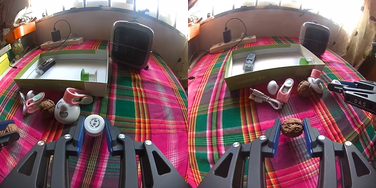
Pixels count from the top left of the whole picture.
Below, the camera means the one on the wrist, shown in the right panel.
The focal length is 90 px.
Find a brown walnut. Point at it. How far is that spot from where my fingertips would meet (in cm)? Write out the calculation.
Where the fingertips would meet: at (291, 120), depth ≈ 13.1 cm
Brown walnut: at (291, 127), depth ≈ 10.4 cm
Ahead = object depth − fingertip depth = 10.4 − 13.1 = -2.7 cm
Right of the fingertips ≈ 0.0 cm
Down from the fingertips ≈ 0.1 cm
Straight-line distance = √(ahead² + right² + down²) = √((-2.7)² + 0.0² + 0.1²) = 2.7 cm
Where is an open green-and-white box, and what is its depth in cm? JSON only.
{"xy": [268, 78], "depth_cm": 17.7}
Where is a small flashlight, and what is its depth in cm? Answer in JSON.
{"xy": [249, 64], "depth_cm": 18.8}
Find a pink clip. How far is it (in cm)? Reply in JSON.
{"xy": [285, 90], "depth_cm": 15.8}
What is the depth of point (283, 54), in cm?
28.4
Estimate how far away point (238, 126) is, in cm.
11.8
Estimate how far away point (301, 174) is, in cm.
8.9
